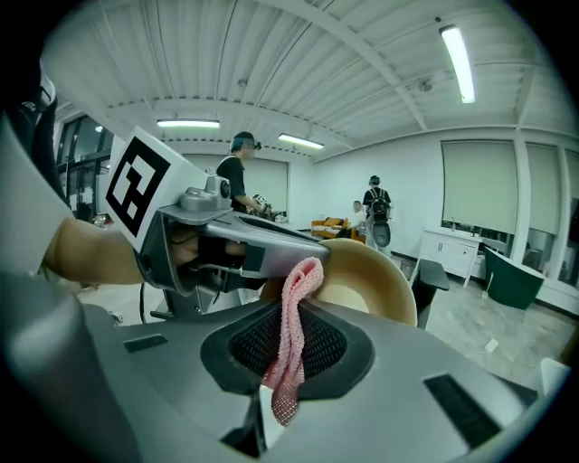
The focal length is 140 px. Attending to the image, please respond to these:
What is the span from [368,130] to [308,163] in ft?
8.145

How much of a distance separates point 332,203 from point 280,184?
1906mm

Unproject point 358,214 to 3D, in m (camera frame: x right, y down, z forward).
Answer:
(1.767, -0.415, 3.320)

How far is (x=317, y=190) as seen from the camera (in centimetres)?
492.1

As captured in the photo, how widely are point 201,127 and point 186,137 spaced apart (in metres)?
0.797

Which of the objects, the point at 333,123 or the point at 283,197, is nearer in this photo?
the point at 333,123

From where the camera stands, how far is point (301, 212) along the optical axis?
16.363 ft

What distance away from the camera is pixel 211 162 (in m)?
3.529

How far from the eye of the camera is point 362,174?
3329mm

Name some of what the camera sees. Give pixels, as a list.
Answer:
- pink cloth [291,362]

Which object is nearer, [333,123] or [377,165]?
[333,123]

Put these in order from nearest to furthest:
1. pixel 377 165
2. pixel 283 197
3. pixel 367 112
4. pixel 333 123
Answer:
pixel 367 112, pixel 333 123, pixel 377 165, pixel 283 197

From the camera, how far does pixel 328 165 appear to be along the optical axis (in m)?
4.316

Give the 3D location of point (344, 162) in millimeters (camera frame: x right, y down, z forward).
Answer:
(1643, -2098, 3775)

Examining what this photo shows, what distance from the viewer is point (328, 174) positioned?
436.4cm

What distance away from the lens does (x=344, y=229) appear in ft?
10.428

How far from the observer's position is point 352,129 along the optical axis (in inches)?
103.13

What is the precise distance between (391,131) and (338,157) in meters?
1.817
